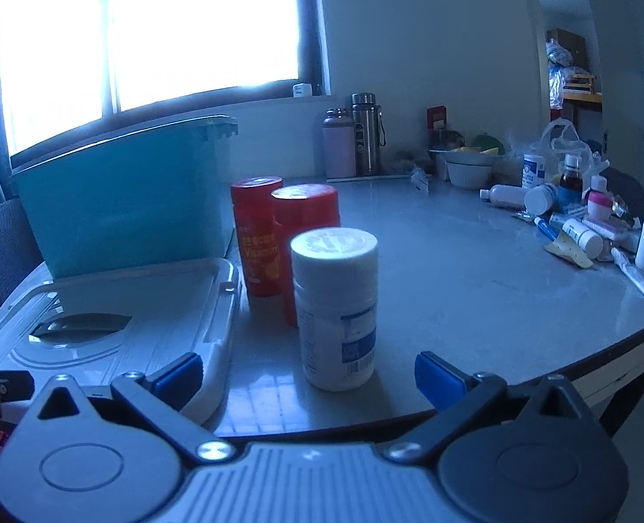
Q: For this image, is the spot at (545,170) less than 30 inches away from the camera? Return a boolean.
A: true
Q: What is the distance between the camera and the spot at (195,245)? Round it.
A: 36 centimeters
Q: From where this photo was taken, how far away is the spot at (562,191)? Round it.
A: 45 centimeters
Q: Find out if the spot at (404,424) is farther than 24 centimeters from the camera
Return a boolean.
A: false
